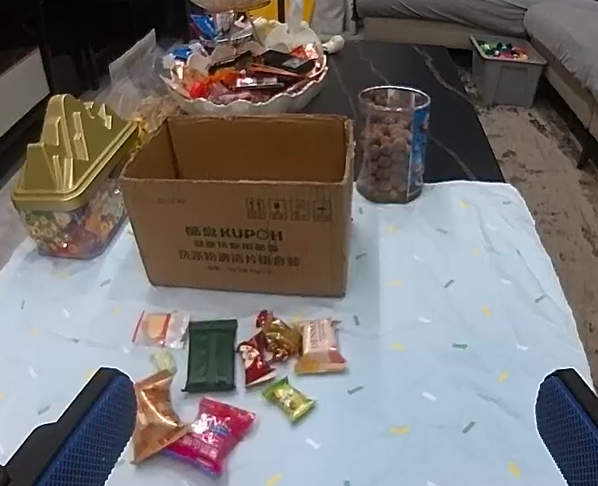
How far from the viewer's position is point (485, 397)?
42.2 centimetres

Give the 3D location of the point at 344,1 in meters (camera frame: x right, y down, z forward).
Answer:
(0.243, -1.367, 2.543)

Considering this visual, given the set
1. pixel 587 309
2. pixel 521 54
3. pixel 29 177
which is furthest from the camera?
pixel 521 54

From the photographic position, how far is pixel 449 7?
1.83 meters

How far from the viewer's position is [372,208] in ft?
2.17

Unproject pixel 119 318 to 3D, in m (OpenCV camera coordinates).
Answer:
(-0.205, 0.087, 0.531)

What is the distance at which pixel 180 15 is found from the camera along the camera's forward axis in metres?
2.65

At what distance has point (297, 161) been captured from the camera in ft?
1.95

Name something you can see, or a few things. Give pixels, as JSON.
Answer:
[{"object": "gold-lidded clear candy tub", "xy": [75, 188]}]

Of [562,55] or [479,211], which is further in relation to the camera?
[562,55]

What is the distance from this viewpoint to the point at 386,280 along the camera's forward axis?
554 mm

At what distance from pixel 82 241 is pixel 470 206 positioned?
52.5cm

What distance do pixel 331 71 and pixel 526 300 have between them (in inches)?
29.45

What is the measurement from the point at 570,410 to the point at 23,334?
58.1 cm

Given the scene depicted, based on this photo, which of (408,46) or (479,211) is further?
(408,46)

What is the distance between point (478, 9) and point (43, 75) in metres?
1.83

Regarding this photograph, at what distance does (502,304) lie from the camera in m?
0.51

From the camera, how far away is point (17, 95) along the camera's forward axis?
1.56 m
